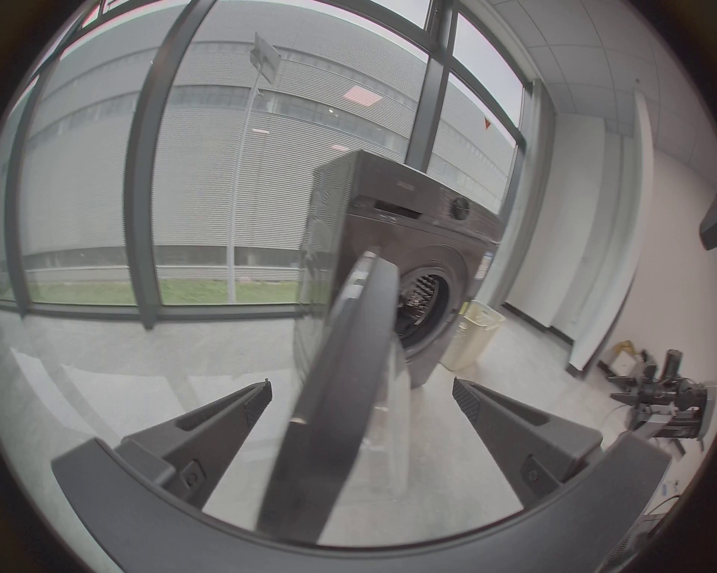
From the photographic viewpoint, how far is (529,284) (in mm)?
2010

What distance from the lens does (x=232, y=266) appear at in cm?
94.8

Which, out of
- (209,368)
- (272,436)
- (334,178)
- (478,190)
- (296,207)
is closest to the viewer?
(334,178)

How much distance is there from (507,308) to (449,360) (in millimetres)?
2021

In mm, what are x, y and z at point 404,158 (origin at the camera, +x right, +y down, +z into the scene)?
(304, -819, 1095)

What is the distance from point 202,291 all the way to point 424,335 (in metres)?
1.165

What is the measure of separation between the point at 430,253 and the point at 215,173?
3.285 feet

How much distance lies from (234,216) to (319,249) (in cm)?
70.0

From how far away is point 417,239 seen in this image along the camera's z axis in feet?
1.398

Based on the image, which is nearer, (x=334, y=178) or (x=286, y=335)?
(x=334, y=178)

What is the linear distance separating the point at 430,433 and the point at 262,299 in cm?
112.8

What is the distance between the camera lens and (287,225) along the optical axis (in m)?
0.994

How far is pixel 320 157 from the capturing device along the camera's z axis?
0.896m

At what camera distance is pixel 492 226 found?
52.6 cm

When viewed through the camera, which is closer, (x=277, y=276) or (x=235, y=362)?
(x=235, y=362)

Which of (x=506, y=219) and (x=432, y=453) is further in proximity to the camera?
(x=506, y=219)

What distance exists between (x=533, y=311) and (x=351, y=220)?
2.867 m

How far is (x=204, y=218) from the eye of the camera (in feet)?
2.549

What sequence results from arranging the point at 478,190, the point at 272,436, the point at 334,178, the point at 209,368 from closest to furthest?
the point at 334,178
the point at 272,436
the point at 209,368
the point at 478,190

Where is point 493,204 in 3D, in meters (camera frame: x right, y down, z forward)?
(1.412, -0.846, 1.671)

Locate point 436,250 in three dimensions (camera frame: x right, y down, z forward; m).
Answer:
(0.203, -0.090, 0.475)

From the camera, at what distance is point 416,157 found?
102.3 cm

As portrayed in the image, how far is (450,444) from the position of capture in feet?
1.946
